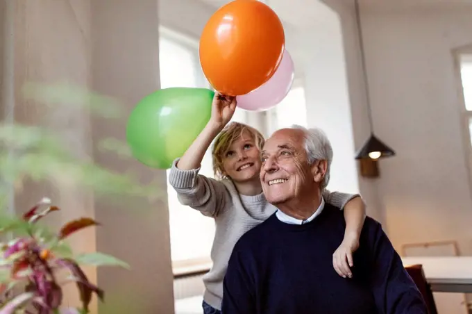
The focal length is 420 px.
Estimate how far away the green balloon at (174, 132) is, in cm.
125.2
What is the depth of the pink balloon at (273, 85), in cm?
158.5
